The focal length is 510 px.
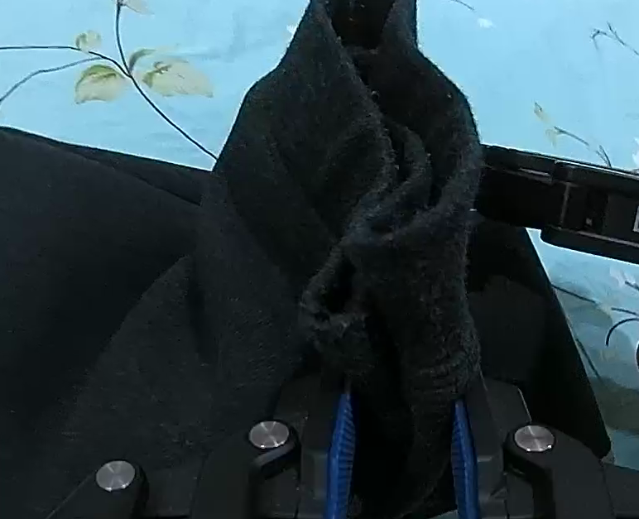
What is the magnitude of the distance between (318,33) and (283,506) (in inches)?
3.91

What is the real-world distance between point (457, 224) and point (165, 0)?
0.315 metres

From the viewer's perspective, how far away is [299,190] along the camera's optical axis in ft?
0.396

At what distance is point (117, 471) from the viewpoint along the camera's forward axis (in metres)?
0.077

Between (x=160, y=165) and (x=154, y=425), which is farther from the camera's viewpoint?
(x=160, y=165)

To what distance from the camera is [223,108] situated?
0.908 ft

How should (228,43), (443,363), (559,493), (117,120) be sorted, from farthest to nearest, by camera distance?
(228,43)
(117,120)
(443,363)
(559,493)

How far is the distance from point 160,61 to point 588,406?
0.291 m

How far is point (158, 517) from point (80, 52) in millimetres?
289

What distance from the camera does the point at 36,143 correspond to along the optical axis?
0.532ft

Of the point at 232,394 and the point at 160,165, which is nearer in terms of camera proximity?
the point at 232,394

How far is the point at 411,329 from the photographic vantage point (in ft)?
0.308

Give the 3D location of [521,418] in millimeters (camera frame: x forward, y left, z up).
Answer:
(85, -36, -30)

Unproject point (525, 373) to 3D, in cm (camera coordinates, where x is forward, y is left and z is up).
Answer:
(17.1, -7.3, -4.3)

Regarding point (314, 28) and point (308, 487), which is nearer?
point (308, 487)

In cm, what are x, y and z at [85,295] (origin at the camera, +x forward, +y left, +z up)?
(15.1, 7.5, -1.3)

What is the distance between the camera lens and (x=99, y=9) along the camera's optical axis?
0.297 m

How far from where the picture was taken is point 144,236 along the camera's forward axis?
0.532 feet

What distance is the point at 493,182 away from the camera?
0.117 meters

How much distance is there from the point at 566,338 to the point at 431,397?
0.364ft

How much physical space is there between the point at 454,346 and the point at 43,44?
1.016 feet

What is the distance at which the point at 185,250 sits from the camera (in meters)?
0.163

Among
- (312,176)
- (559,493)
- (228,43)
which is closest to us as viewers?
(559,493)
